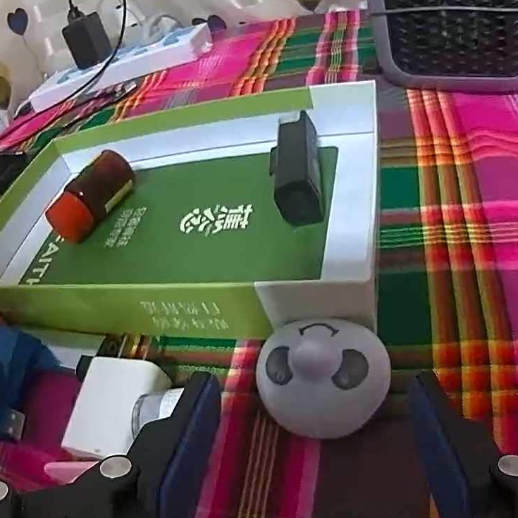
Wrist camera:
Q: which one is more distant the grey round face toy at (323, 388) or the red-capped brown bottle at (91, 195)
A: The red-capped brown bottle.
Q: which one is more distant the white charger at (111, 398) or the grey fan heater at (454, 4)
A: The grey fan heater.
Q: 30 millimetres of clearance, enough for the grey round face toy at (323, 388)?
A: No.
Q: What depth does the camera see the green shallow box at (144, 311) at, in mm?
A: 164 millimetres.
